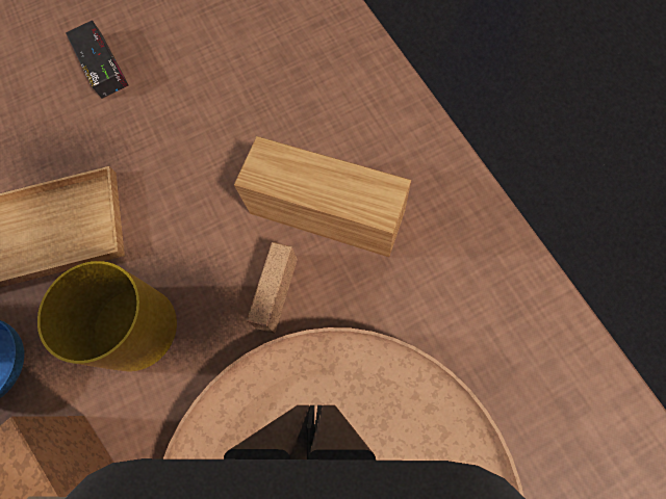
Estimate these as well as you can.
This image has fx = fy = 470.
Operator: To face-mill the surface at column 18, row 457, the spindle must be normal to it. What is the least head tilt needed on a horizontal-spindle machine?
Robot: 90 deg
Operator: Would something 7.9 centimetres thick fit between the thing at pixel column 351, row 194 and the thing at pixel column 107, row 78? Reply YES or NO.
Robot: YES
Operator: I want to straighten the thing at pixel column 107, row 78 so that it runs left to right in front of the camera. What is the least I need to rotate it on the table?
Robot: 60 deg
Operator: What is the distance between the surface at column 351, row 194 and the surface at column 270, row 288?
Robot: 7.4 centimetres
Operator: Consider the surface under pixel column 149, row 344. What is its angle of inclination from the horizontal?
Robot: 89 deg
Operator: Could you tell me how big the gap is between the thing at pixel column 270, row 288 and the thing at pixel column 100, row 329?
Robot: 5.2 centimetres
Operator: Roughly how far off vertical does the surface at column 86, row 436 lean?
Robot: 0 deg
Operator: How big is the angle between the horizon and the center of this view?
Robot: 70 deg
